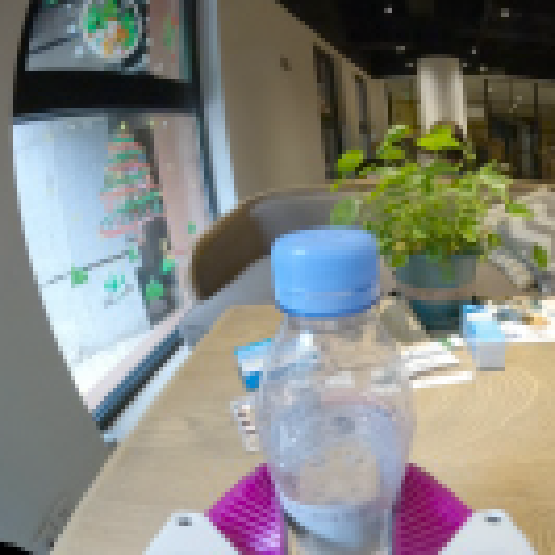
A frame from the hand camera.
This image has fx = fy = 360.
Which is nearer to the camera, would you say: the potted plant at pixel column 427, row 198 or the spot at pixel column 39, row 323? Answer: The potted plant at pixel column 427, row 198, by the look of it.
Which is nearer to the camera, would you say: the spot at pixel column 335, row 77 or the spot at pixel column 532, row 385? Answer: The spot at pixel column 532, row 385, by the look of it.
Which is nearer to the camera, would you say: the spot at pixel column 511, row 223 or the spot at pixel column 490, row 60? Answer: The spot at pixel column 511, row 223, by the look of it.
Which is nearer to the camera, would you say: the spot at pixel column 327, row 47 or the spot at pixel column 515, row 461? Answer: The spot at pixel column 515, row 461, by the look of it.
